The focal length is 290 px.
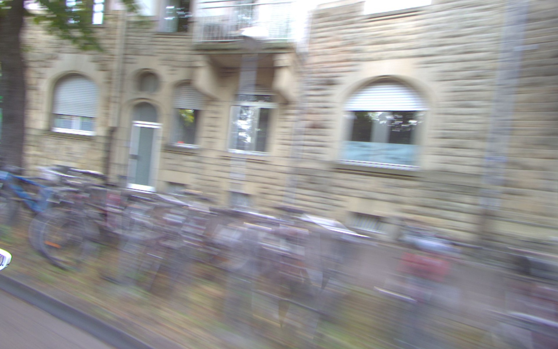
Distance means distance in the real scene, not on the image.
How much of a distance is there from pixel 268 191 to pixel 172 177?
325 centimetres

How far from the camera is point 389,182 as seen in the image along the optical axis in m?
6.47

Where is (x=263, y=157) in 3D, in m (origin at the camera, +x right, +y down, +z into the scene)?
(-0.47, -0.67, 8.04)

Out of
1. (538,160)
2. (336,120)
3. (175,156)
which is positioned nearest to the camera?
(538,160)

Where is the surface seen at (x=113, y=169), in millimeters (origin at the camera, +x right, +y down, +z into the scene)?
(-5553, -411, 9564)

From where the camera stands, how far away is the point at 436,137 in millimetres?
6104

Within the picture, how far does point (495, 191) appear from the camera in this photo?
5.65 metres

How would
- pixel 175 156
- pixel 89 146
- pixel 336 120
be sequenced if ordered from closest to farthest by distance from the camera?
pixel 336 120 → pixel 175 156 → pixel 89 146

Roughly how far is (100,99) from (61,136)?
1.90 metres

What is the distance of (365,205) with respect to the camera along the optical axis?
6.74m

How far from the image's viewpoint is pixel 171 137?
936cm

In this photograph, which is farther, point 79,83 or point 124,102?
point 79,83

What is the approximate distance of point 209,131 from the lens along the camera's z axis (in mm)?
8735

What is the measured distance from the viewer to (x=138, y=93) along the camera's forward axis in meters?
9.43

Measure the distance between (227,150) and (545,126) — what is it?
24.1 ft

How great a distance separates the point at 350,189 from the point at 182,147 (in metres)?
5.55

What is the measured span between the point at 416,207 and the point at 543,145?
7.84 ft

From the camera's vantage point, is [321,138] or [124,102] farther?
[124,102]

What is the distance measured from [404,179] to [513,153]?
1.98 metres

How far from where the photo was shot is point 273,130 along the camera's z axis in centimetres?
809

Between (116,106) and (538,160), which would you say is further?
(116,106)

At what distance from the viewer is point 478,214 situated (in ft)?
19.0

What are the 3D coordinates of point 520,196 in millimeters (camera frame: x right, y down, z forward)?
(4534, 252, 5401)
